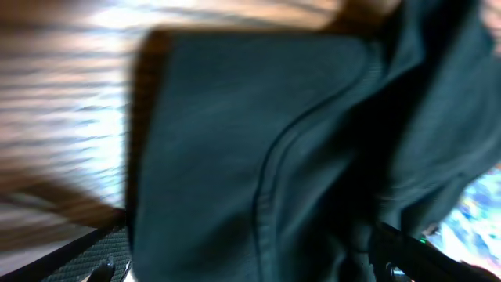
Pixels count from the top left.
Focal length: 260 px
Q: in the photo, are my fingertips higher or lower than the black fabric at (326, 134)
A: lower
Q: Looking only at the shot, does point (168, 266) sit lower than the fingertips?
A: yes
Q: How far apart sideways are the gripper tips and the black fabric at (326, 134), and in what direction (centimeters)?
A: right 3.5 cm
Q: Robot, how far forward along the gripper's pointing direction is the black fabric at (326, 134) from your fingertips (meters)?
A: 0.036 m
